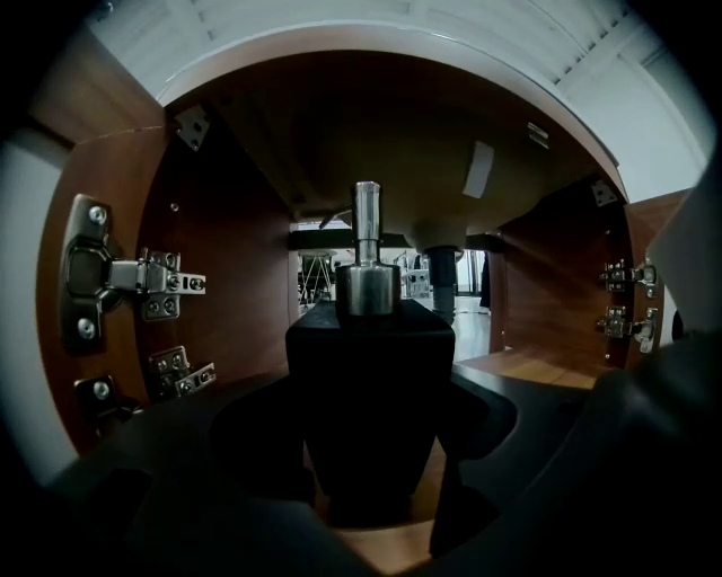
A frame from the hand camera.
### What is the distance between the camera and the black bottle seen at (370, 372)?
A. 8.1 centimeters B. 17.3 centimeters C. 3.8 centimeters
A

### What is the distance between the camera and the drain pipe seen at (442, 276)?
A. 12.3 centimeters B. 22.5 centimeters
B

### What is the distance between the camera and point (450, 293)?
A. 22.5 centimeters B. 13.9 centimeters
A

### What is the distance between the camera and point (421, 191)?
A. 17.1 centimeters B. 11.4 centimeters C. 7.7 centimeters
A

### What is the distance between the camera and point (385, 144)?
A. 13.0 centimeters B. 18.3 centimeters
A

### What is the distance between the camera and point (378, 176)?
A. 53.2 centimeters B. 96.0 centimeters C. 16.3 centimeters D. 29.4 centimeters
C

